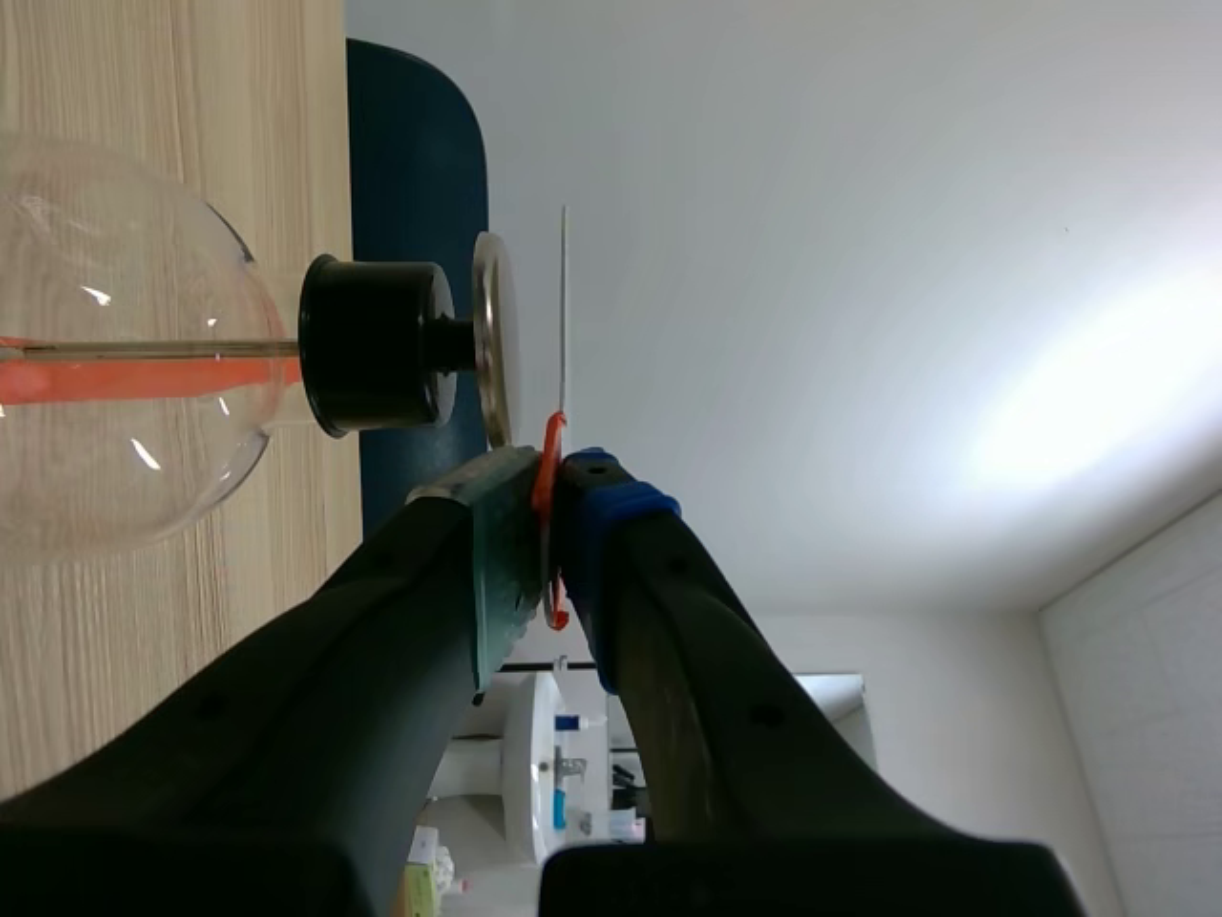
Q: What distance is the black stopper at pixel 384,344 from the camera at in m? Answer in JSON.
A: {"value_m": 0.145}
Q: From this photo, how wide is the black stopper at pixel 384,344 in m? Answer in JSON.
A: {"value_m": 0.034}
